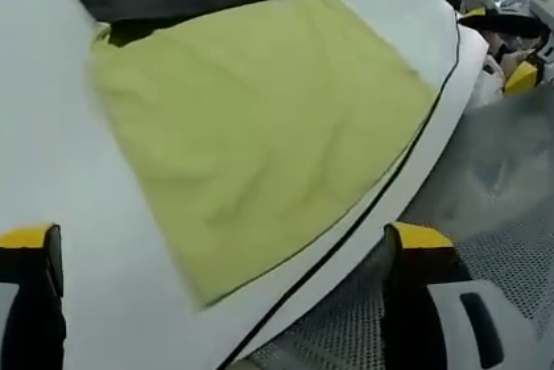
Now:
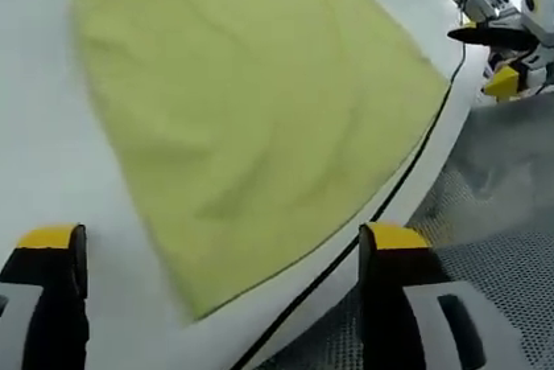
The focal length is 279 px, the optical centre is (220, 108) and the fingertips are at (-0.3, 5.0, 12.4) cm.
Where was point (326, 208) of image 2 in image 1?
[314, 213]
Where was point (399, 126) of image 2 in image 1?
[384, 138]
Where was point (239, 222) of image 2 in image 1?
[237, 227]
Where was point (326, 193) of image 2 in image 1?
[312, 202]
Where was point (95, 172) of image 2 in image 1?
[119, 194]
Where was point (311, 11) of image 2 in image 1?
[300, 43]
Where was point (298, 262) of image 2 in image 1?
[291, 258]
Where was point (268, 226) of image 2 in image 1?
[262, 231]
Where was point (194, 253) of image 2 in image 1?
[200, 253]
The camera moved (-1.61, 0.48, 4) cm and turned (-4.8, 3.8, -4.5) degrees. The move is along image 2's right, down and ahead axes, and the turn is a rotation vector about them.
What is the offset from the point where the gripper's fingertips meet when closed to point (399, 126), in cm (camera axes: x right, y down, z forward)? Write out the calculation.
In image 1: (384, 138)
Lens distortion: too large to triangulate
Depth ≈ 20.8 cm
Right of the camera ≈ 15.6 cm
Down from the camera ≈ 1.6 cm
Offset = (right, down, depth) − fingertips = (15.6, 1.6, 20.8) − (-0.3, 5.0, 12.4) = (15.9, -3.4, 8.4) cm
Between the fingers? no
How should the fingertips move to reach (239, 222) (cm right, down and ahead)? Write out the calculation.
In image 1: (237, 227)
Lens distortion: small
Without the rotation = (237, 227) rotated by (4.8, -3.8, 4.5) degrees = (210, 200)
Disparity in x = 210 − 239 = -29 px
Pixels from centre = 210 − 220 = -10 px
Depth = (focal length × move right − pixels from centre × move ahead) / disparity = (279 × (-1.61) − (-10) × 4) / (-29) = (-449.19 − (-40)) / (-29) = -409.19 / (-29) = 14.1 cm
Right of the camera ≈ 1.0 cm
Down from the camera ≈ 6.1 cm
Offset = (right, down, depth) − fingertips = (1.0, 6.1, 14.1) − (-0.3, 5.0, 12.4) = (1.3, 1.1, 1.7) cm
Between the fingers? no
